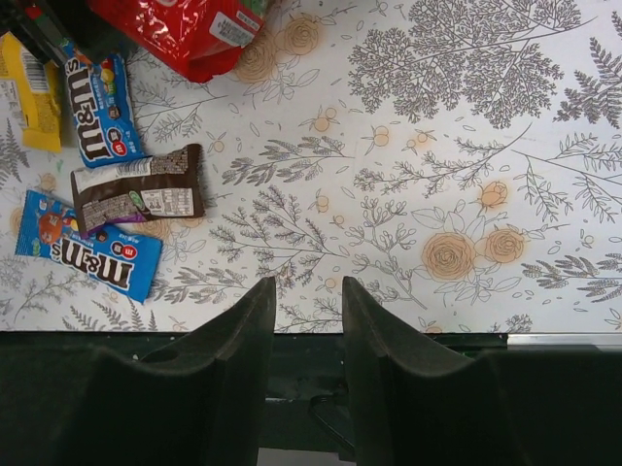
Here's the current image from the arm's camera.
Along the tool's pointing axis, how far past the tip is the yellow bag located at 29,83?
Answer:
22.3 cm
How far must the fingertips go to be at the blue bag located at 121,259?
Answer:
26.3 cm
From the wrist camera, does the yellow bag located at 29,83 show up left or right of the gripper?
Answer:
left
